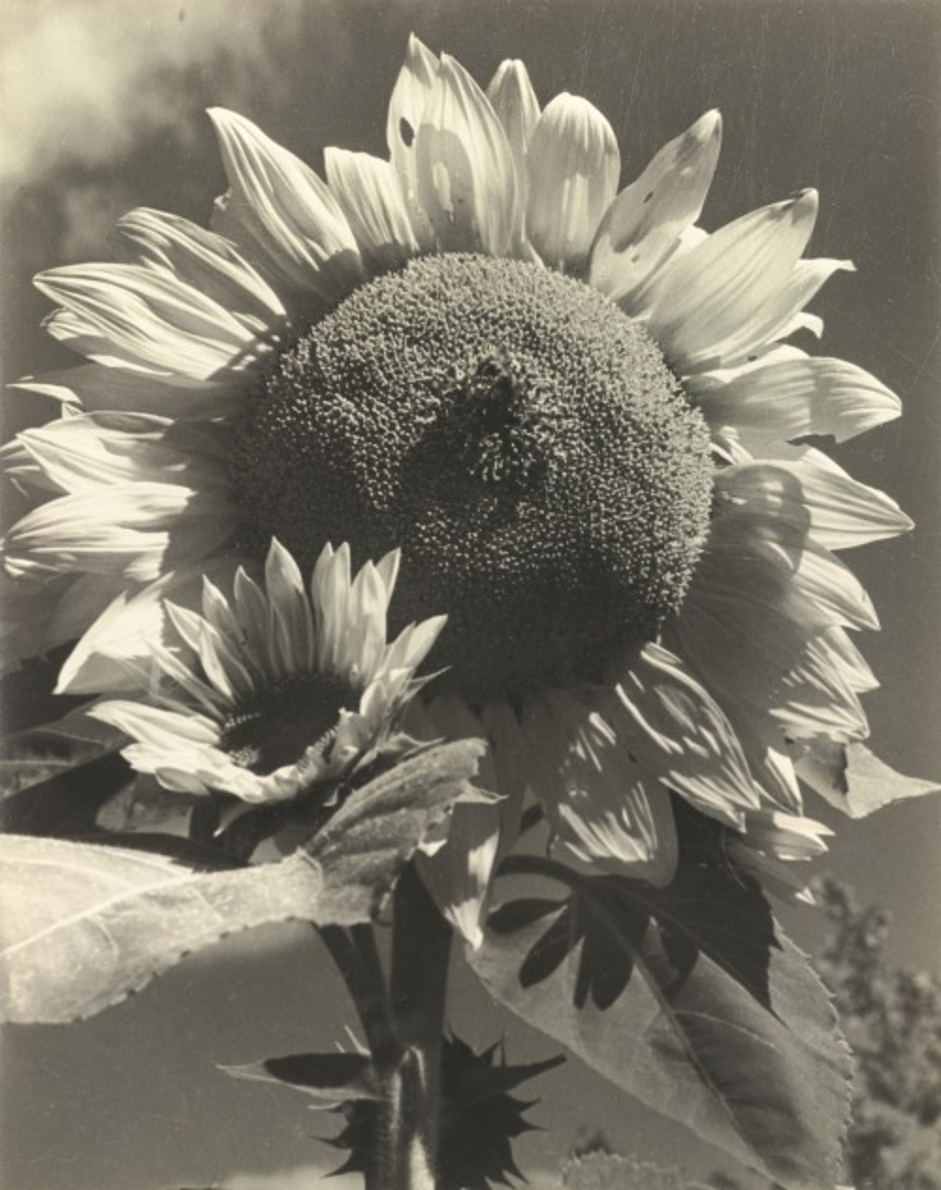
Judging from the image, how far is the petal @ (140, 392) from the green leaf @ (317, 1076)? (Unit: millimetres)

251 mm

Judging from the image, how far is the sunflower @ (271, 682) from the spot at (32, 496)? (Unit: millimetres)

124 mm

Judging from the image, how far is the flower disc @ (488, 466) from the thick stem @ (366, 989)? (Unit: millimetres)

184 mm

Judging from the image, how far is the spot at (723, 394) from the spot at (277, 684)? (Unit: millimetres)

193 mm

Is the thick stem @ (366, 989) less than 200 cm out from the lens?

yes

